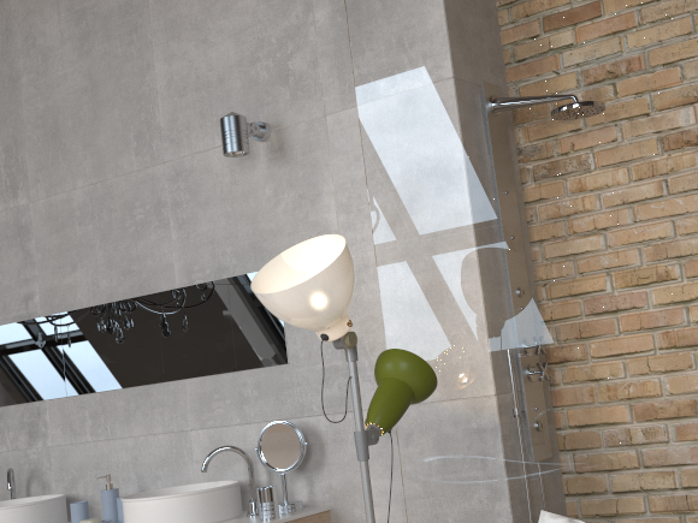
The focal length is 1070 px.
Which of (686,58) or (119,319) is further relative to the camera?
(119,319)

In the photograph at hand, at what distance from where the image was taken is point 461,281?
9.84ft

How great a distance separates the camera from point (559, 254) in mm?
2821

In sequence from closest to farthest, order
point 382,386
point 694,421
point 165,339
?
point 694,421 → point 382,386 → point 165,339

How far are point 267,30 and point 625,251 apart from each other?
6.85ft

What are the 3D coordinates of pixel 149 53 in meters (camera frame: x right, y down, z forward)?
(-0.85, -0.90, 4.67)

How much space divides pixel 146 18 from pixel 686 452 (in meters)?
3.10

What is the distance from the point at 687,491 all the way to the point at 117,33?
10.8 ft

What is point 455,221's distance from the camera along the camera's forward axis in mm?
3016

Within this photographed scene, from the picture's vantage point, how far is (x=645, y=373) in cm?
267

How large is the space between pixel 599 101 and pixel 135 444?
2.73m

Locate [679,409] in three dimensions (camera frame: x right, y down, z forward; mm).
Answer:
(826, 371, 2616)

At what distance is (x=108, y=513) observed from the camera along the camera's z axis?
446 centimetres

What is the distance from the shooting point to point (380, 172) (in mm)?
3174

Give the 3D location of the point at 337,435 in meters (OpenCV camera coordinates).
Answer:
(-0.04, 0.65, 4.03)

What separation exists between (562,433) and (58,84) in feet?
10.4

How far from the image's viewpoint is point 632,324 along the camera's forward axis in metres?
2.69

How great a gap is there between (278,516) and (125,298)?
4.42 feet

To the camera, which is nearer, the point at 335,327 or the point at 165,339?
the point at 335,327

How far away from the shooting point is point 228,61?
14.5 ft

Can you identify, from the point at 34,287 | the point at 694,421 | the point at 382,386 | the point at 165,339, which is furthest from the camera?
the point at 34,287

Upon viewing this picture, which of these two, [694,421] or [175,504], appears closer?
[694,421]

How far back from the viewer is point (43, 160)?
5.06 metres
